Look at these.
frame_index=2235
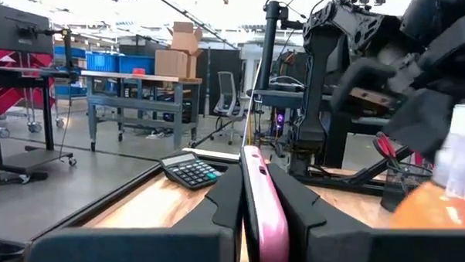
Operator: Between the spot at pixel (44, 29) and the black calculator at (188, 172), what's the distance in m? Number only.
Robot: 3.29
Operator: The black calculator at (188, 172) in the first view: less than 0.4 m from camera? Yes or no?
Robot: no
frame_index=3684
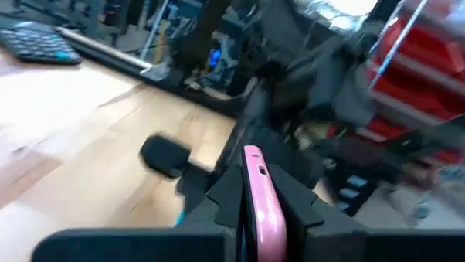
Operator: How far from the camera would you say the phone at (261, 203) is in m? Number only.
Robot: 0.07
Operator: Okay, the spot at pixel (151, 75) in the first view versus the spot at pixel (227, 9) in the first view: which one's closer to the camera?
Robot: spot at pixel (151, 75) in the first view
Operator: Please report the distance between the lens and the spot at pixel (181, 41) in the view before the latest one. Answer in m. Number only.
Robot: 3.44
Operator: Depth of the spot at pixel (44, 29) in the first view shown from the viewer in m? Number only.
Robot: 2.87
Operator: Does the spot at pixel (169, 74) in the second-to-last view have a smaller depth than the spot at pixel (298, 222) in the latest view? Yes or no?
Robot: no
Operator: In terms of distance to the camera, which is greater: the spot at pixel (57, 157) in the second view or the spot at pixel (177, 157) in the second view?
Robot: spot at pixel (57, 157) in the second view
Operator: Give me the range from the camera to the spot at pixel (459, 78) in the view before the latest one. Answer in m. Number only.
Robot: 0.25
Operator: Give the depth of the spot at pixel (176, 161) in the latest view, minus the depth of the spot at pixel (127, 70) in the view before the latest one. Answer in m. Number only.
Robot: -3.17
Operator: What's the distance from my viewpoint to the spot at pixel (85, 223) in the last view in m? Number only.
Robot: 0.23
